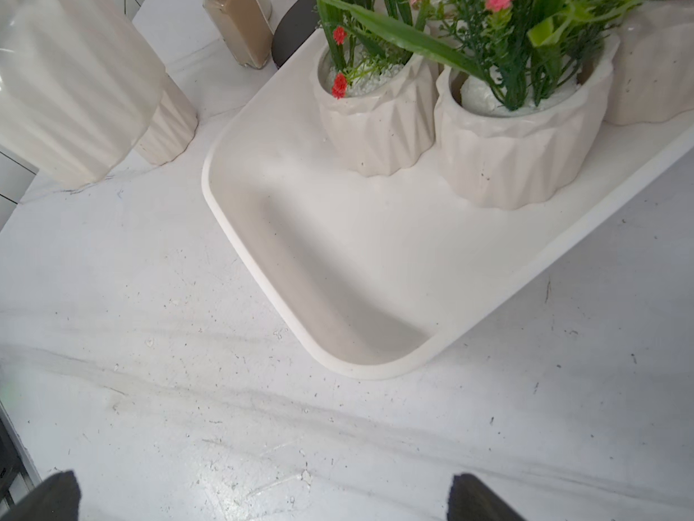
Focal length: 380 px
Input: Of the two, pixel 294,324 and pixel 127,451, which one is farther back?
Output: Pixel 127,451
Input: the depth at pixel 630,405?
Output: 9.6 in
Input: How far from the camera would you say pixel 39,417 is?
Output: 14.0 in
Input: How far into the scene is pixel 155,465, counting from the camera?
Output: 11.8 in
